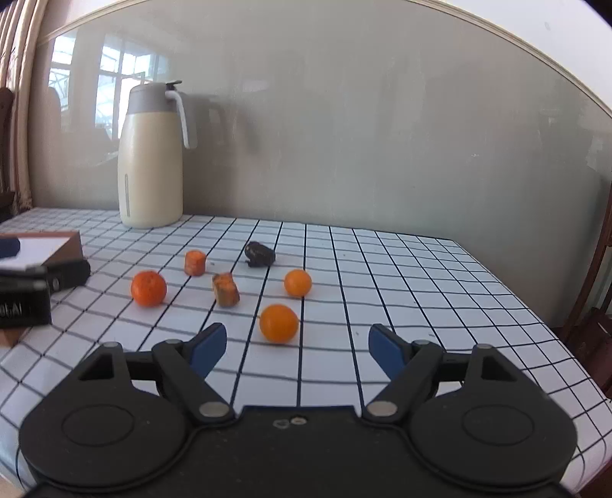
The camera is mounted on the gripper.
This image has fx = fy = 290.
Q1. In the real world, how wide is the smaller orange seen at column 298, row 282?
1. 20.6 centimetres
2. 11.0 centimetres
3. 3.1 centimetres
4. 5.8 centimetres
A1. 3

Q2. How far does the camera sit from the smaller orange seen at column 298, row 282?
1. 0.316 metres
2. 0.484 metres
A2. 1

